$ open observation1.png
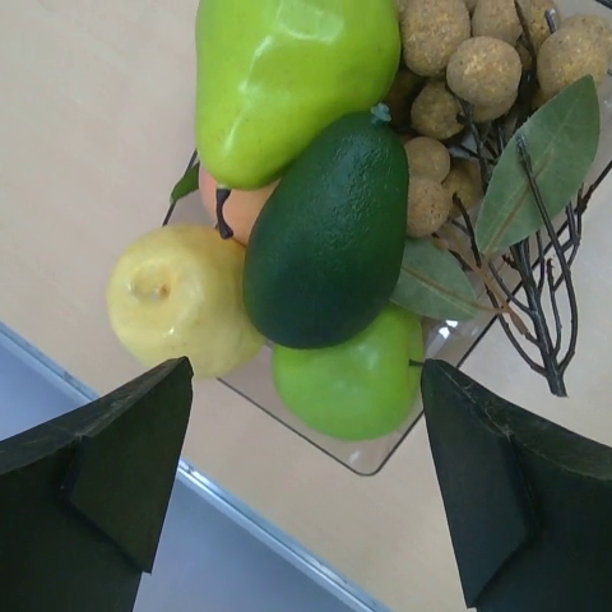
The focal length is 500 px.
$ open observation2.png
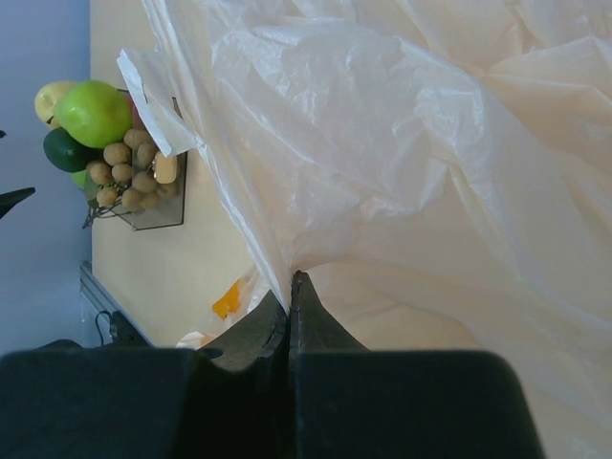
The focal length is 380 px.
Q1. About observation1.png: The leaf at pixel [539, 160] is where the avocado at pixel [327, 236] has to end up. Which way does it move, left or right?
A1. right

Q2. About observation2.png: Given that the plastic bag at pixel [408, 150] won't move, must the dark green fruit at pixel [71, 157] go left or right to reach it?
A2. right

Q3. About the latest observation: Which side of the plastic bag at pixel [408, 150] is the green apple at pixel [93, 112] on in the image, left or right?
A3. left

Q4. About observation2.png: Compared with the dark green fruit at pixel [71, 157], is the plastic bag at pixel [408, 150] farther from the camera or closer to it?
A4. closer

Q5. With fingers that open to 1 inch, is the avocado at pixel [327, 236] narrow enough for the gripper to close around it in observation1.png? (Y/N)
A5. N

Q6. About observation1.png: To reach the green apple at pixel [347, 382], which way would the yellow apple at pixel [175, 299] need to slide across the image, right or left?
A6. right

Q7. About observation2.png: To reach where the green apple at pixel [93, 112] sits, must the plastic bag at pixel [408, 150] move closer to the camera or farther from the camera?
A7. farther

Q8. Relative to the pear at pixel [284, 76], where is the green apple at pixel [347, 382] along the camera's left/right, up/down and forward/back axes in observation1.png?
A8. right: 0.9 inches, down: 4.3 inches, forward: 2.4 inches

